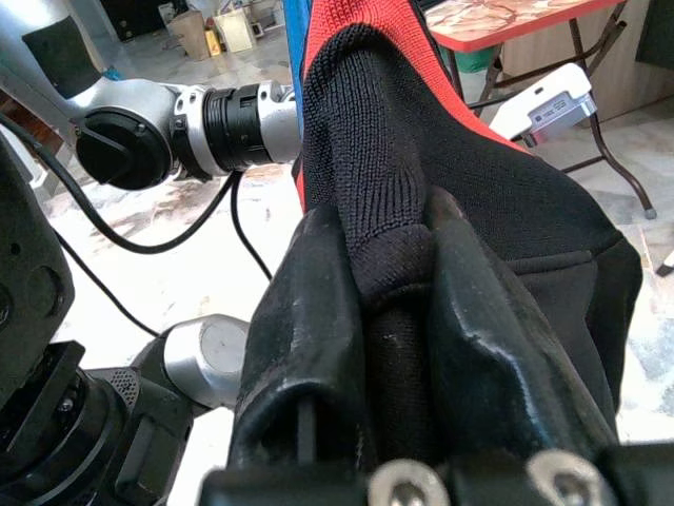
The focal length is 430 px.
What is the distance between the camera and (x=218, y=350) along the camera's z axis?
36.4cm

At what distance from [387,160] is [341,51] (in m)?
0.028

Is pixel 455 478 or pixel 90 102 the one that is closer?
pixel 455 478

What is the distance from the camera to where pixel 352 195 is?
0.073 metres

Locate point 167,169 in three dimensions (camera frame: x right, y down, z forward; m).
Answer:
(-0.124, -0.056, 0.311)

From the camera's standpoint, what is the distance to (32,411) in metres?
0.201

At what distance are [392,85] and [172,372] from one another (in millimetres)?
320

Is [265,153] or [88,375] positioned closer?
[88,375]

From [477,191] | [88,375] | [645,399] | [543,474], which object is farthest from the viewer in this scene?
[645,399]

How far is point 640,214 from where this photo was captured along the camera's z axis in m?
1.146

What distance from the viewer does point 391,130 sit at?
0.080 metres

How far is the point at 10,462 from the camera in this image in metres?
0.197

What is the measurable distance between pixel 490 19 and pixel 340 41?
98.7 cm

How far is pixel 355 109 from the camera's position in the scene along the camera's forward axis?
82 millimetres

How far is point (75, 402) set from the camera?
0.231 meters

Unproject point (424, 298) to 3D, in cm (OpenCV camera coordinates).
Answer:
(1.3, 0.8, 6.4)
